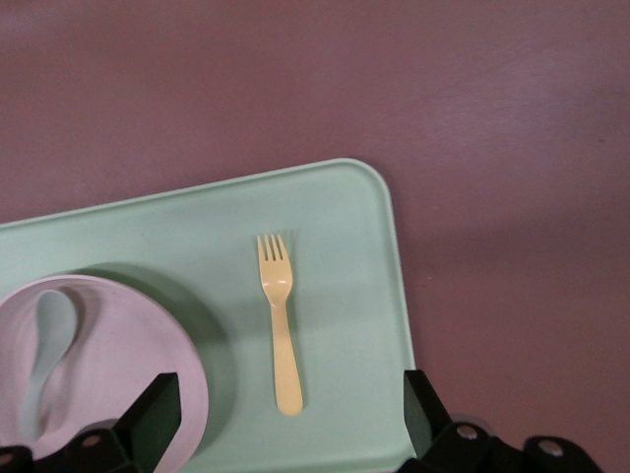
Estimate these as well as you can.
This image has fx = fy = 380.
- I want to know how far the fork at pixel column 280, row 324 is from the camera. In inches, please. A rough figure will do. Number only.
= 12
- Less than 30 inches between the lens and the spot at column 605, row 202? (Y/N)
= Y
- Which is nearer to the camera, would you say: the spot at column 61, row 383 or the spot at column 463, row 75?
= spot at column 463, row 75
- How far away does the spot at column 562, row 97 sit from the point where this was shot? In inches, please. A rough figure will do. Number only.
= 11
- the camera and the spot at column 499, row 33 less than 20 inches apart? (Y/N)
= Y
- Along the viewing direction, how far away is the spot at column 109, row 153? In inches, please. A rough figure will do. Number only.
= 12
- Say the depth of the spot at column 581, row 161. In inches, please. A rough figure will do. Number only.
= 11
